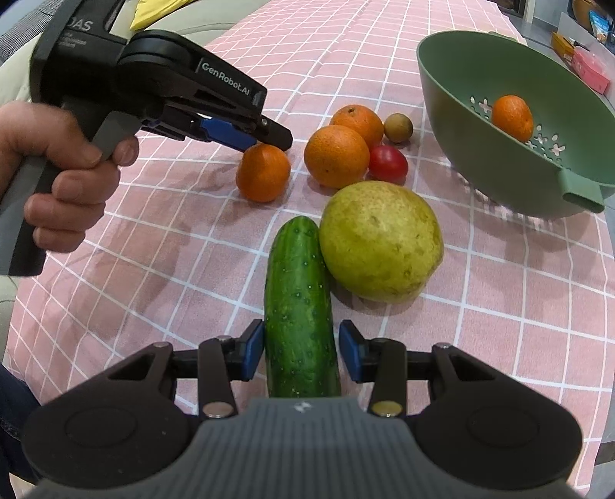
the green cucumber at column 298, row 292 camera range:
129 mm
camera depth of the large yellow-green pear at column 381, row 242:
127 mm
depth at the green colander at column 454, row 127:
148 mm
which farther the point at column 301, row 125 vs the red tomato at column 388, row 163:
the point at column 301, row 125
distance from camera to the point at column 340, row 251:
137 mm
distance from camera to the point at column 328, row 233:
141 mm
